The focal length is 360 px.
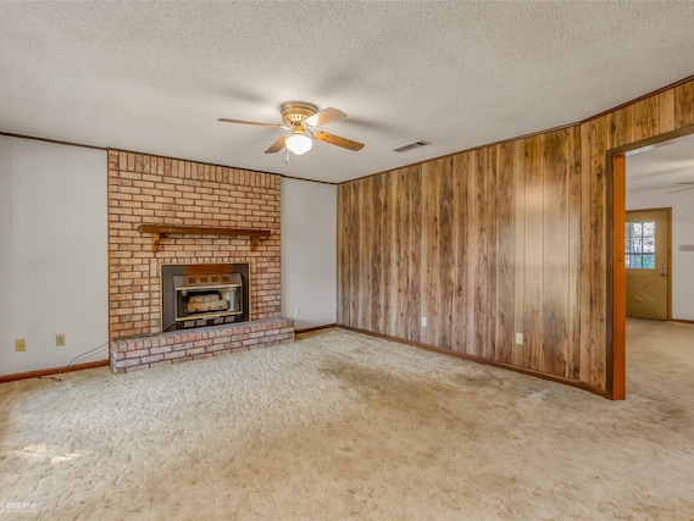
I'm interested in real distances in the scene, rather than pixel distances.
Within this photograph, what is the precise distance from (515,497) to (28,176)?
4.75 meters

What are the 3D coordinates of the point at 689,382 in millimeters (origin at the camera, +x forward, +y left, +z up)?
(3459, -3189, -1137)

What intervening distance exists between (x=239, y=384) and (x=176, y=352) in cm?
113

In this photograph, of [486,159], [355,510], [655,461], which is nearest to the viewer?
[355,510]

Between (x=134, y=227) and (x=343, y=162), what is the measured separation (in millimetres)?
2577

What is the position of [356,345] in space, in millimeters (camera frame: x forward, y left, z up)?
(4797, -125, -1127)

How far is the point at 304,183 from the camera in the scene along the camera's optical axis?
18.4 ft

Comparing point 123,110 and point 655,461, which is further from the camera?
point 123,110

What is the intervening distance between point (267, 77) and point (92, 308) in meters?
3.16

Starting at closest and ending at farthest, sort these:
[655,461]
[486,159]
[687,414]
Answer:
1. [655,461]
2. [687,414]
3. [486,159]

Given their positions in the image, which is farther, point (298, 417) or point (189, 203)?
point (189, 203)

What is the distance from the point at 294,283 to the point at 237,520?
13.0 feet

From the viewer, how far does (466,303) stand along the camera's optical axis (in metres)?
4.22

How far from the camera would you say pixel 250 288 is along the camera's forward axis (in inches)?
195

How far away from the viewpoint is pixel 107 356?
3897 mm

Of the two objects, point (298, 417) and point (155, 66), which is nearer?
point (155, 66)

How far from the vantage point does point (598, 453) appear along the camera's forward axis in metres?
2.22

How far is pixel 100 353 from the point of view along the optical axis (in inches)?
152

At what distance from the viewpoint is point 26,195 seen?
3.50 metres

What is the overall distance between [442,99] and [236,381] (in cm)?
300

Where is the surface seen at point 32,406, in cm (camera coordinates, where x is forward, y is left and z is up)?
(280, 248, -115)

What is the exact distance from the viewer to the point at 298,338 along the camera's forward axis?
5118mm

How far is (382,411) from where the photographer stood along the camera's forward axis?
9.11 feet
